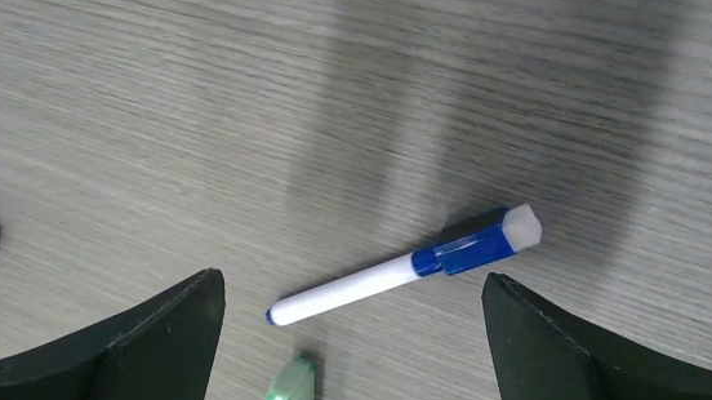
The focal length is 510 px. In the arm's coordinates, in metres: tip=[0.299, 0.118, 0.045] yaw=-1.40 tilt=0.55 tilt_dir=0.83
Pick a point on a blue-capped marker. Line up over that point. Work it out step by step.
Blue-capped marker: pixel (492, 238)
Going straight down, the gripper lands at: (383, 237)
Offset right in the picture ≈ 0.037 m
Offset up in the picture ≈ 0.013 m
Picture right, in the arm's axes = (cos(yaw), sin(yaw)) = (cos(-1.40), sin(-1.40)) = (0.170, -0.985)
Picture up, in the arm's axes = (-sin(yaw), cos(yaw)) = (0.985, 0.170)
Move = offset right × picture right + offset up × picture up = 0.037 × (0.170, -0.985) + 0.013 × (0.985, 0.170) = (0.019, -0.034) m
Target = tip + move = (0.299, 0.118) + (0.019, -0.034) = (0.318, 0.084) m
Length of the move = √(0.019² + (-0.034)²) = 0.039 m
Lined up to begin with (within 0.02 m)? 0.039 ≥ 0.02, so no
